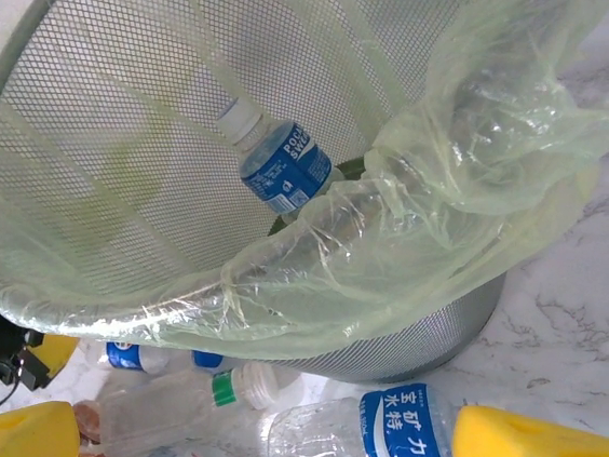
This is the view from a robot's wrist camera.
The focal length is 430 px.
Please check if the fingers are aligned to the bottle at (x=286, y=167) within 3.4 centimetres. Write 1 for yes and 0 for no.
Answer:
1
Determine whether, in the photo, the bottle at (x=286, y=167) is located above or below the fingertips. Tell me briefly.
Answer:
The bottle at (x=286, y=167) appears above the fingertips in the photo.
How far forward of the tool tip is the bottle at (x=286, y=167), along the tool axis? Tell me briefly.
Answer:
Looks like 24.9 centimetres.
